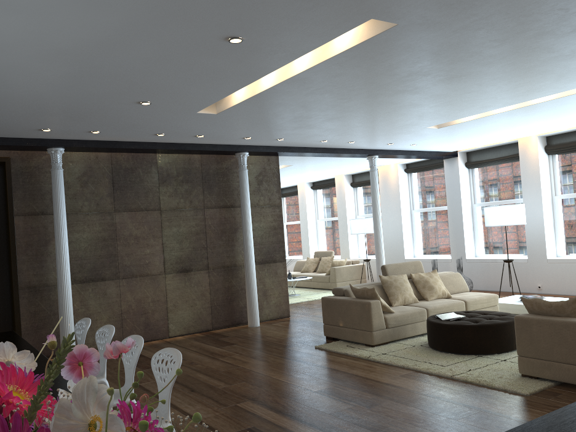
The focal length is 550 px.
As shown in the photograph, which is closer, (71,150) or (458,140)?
(71,150)

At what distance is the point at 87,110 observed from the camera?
19.4ft

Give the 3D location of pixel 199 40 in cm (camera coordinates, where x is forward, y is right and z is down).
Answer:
(409, -66, -132)

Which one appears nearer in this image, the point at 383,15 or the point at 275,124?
the point at 383,15

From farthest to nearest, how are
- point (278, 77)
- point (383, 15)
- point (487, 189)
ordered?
point (487, 189), point (278, 77), point (383, 15)

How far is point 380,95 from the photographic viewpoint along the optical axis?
20.5 feet

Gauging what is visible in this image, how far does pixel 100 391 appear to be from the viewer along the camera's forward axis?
1.36ft

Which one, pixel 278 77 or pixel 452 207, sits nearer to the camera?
pixel 278 77

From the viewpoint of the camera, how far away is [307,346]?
716cm

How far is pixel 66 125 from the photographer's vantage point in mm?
6575

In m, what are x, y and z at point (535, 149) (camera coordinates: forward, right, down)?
(10.46, 4.70, -1.27)

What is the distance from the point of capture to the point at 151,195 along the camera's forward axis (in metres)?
8.45

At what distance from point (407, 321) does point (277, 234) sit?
131 inches

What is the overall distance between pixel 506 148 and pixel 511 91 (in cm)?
508

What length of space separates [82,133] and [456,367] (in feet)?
17.5

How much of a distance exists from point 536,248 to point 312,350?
5824 mm

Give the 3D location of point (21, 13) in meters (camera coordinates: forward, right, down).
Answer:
(3.39, -1.67, -1.26)

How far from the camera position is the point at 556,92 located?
681 centimetres

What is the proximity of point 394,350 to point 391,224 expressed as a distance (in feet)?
24.3

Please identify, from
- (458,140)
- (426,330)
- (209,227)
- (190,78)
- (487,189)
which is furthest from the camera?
(487,189)

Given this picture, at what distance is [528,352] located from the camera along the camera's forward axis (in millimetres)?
5028

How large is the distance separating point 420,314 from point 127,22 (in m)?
5.24

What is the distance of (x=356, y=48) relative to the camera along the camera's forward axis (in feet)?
14.9
